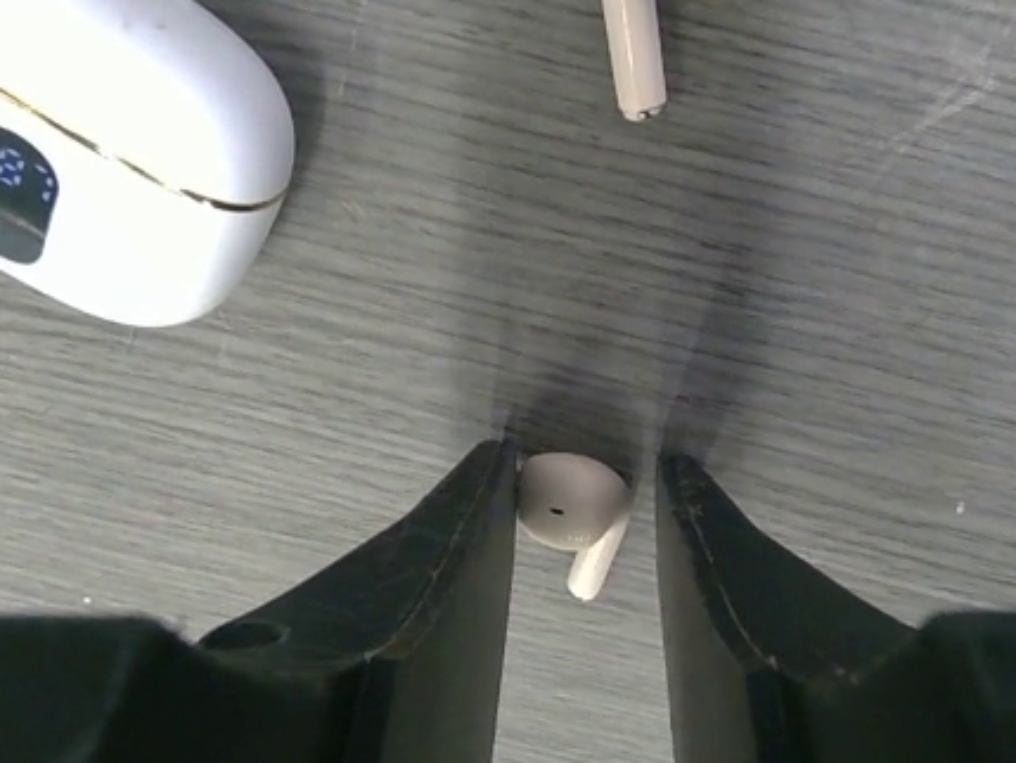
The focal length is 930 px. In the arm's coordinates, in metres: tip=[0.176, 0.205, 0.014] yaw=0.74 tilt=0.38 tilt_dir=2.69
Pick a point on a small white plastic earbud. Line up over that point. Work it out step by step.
Small white plastic earbud: pixel (576, 501)
Going straight down, the gripper lands at: (580, 480)
Gap right in the picture ≈ 0.000 m
Gap up in the picture ≈ -0.001 m
Picture right, in the arm's axes = (cos(yaw), sin(yaw)) = (cos(0.74), sin(0.74)) = (0.738, 0.674)
Picture up, in the arm's axes = (-sin(yaw), cos(yaw)) = (-0.674, 0.738)
Move = gap right × picture right + gap up × picture up = 0.000 × (0.738, 0.674) + (-0.001) × (-0.674, 0.738) = (0.001, -0.001) m
Goal = tip + move = (0.176, 0.205) + (0.001, -0.001) = (0.177, 0.204) m
Distance to move = √(0.001² + (-0.001)²) = 0.001 m
Already lined up (within 0.02 m)? 0.001 < 0.02, so yes
